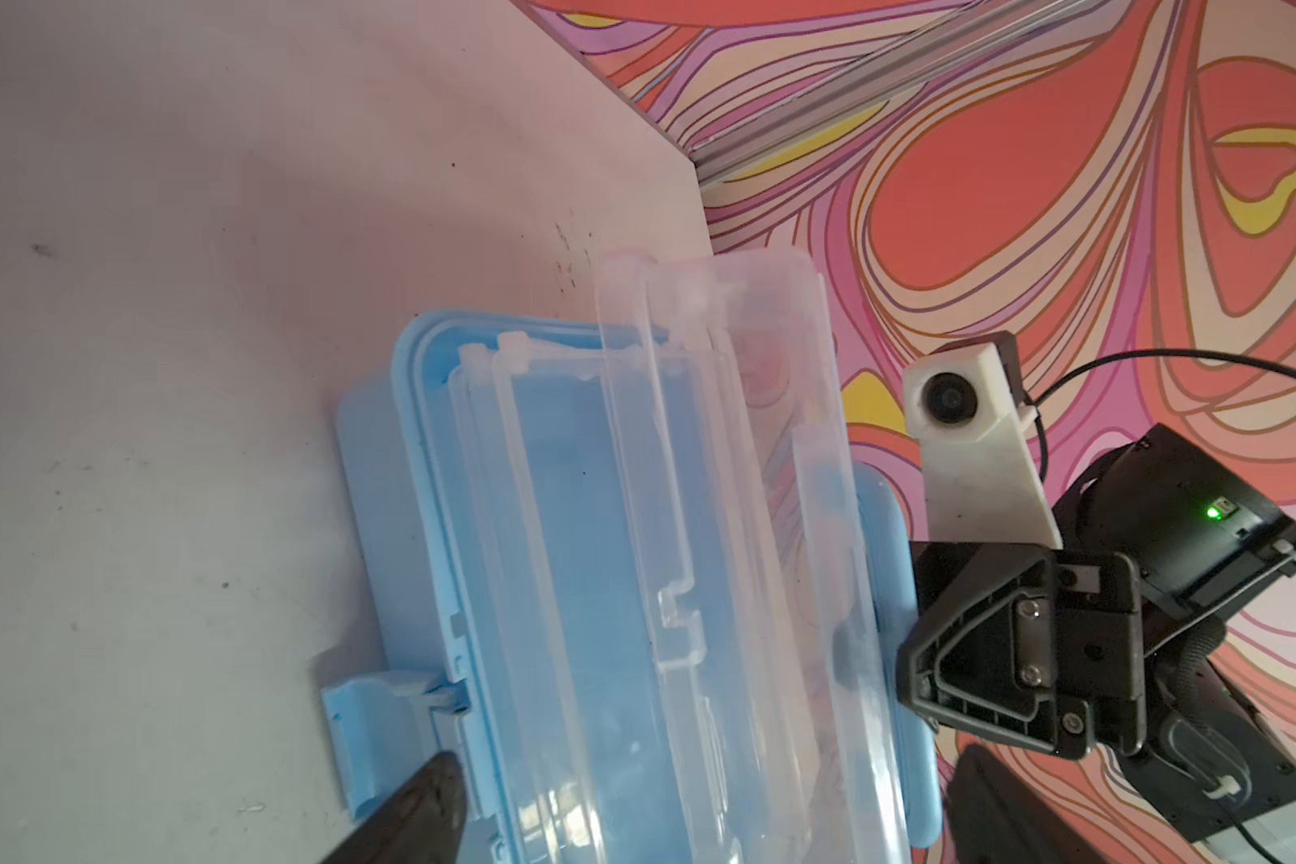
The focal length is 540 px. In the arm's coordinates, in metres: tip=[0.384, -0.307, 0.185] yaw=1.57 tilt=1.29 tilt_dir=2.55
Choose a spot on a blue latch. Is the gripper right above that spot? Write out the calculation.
Blue latch: at (373, 736)
Where the gripper would land: (198, 782)
Gap right in the image ≈ 0.033 m
Gap up in the image ≈ 0.012 m
Image right, in the arm's axes = (cos(yaw), sin(yaw)) = (cos(1.57), sin(1.57)) = (0.001, 1.000)
Image up, in the arm's axes = (-sin(yaw), cos(yaw)) = (-1.000, 0.001)
Move = gap right × image right + gap up × image up = 0.033 × (0.001, 1.000) + 0.012 × (-1.000, 0.001) = (-0.012, 0.033) m
Target = tip + move = (0.384, -0.307) + (-0.012, 0.033) = (0.372, -0.274) m
Length of the move = √((-0.012)² + 0.033²) = 0.035 m
Lined up (within 0.02 m)? 0.035 ≥ 0.02, so no
